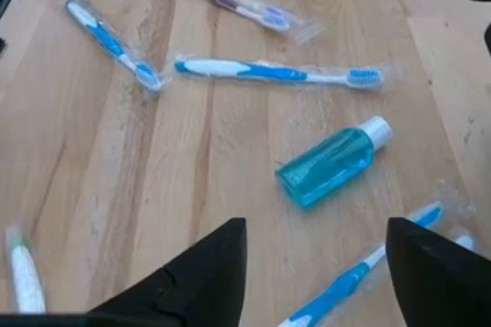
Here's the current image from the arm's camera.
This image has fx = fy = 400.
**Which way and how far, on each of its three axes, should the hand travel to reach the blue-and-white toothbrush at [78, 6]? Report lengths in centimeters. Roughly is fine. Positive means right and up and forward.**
(-22, +6, +35)

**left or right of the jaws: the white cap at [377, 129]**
right

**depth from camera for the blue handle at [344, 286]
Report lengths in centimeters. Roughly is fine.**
25

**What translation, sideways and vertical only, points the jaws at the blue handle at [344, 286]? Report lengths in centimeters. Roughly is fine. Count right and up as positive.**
(+3, -10)

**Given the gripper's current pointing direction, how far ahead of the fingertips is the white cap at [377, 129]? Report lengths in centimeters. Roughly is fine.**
19

